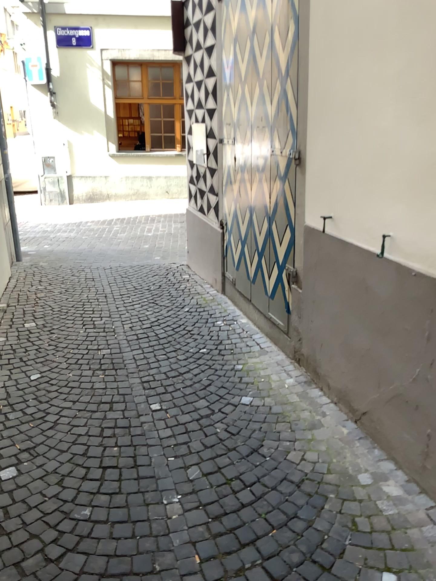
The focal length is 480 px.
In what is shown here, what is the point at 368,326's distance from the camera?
2.42 metres

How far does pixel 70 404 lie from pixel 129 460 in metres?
0.67

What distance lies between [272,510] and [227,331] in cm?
202

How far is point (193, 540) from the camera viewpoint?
1947 mm

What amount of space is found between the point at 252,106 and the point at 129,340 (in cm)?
204

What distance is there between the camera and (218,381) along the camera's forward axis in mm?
3234

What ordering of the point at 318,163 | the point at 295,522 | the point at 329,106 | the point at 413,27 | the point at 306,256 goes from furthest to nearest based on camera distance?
1. the point at 306,256
2. the point at 318,163
3. the point at 329,106
4. the point at 295,522
5. the point at 413,27

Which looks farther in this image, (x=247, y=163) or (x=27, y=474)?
(x=247, y=163)

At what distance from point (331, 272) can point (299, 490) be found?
1.16 metres

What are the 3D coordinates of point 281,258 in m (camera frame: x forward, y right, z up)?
(3.36, 0.45, 0.18)

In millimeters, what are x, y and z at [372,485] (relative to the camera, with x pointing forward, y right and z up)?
(2189, 705, -915)

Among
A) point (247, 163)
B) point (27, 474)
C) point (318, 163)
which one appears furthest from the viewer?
point (247, 163)

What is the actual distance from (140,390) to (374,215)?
5.91 feet

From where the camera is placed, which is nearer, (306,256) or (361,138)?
(361,138)

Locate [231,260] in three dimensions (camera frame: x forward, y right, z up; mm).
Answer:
(4418, 133, 212)

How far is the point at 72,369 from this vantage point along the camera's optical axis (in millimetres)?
3338

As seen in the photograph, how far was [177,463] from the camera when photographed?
2414 mm

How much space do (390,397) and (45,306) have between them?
11.1ft

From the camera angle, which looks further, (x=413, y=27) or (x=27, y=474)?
(x=27, y=474)

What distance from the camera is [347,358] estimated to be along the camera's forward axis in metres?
2.65

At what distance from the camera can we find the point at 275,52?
10.0 feet

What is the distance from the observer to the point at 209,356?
141 inches

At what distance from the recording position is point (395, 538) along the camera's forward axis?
1914 millimetres
